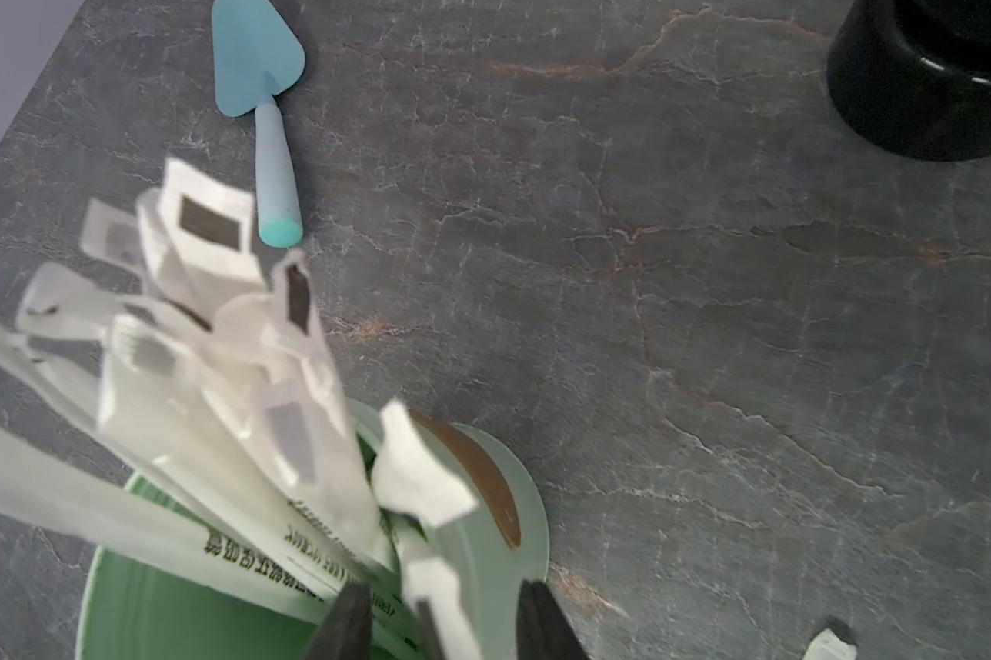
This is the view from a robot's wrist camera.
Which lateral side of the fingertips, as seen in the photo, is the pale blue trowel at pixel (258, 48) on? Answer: left
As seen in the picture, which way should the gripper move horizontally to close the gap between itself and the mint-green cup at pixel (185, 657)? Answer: left
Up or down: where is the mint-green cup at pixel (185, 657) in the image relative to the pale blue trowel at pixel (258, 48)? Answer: down
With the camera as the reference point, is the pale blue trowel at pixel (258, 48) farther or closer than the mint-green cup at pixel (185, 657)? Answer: farther
